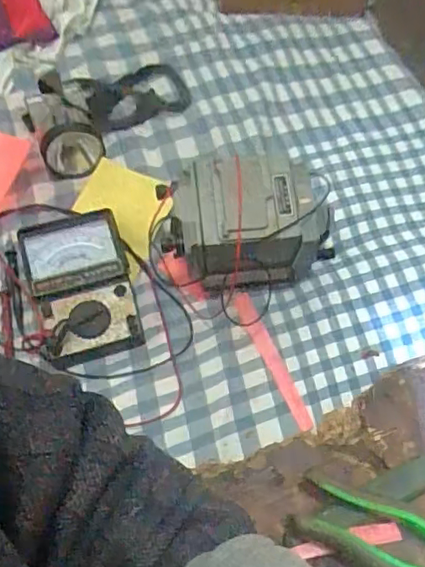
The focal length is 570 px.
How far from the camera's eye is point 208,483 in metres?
0.399

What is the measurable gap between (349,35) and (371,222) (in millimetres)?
372

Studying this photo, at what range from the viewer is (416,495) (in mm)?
378

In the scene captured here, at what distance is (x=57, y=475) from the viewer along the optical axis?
0.301 meters

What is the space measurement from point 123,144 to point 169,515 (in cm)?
62.4

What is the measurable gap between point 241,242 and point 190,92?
1.151 feet

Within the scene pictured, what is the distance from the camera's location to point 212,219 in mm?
622

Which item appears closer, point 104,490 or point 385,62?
point 104,490

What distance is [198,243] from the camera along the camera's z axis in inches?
24.76

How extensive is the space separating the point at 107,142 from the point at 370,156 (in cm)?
35.6

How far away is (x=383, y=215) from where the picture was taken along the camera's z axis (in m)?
0.746

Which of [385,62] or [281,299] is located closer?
[281,299]

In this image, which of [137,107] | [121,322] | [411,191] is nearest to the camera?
[121,322]

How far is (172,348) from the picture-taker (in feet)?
2.220

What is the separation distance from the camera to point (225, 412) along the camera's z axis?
629 millimetres

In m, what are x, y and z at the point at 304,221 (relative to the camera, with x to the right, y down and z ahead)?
(0.098, -0.064, 0.616)

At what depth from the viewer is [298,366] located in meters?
0.648

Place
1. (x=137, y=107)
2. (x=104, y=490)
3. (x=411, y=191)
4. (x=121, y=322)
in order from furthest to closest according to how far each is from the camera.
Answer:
(x=137, y=107) → (x=411, y=191) → (x=121, y=322) → (x=104, y=490)

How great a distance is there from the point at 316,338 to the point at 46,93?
0.489 metres

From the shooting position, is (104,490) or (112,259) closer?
(104,490)

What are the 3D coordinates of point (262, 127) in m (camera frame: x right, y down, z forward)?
(0.072, -0.215, 0.845)

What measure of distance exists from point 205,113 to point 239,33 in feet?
0.536

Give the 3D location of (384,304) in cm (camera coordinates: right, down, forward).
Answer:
(20.4, 2.5, 67.1)
